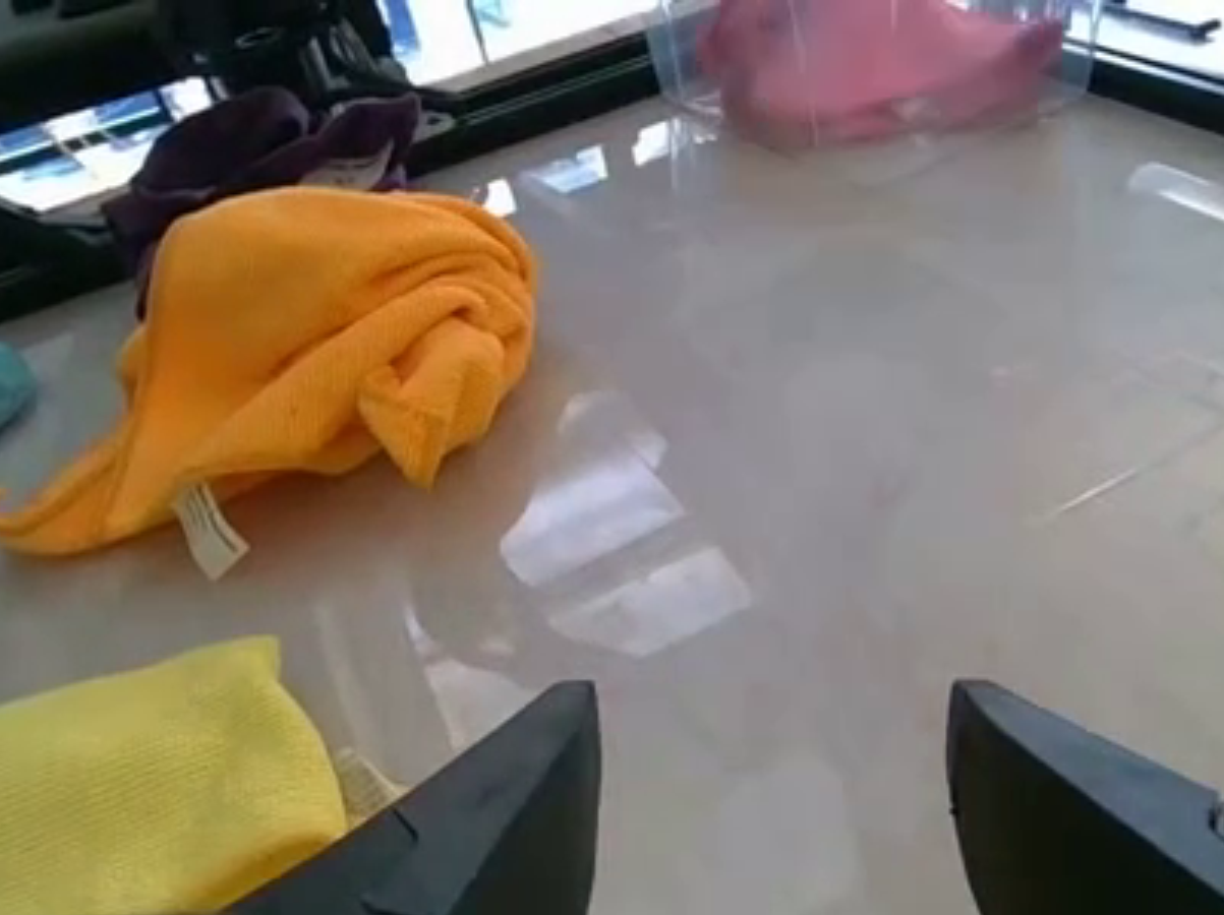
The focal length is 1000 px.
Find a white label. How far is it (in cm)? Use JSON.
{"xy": [215, 538], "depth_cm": 32.7}
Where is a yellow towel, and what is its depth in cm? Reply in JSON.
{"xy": [328, 349], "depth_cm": 33.6}
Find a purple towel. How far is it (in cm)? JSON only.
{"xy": [248, 147], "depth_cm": 46.7}
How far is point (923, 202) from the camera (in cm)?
44.6
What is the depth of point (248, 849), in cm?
21.4
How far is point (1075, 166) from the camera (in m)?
0.448
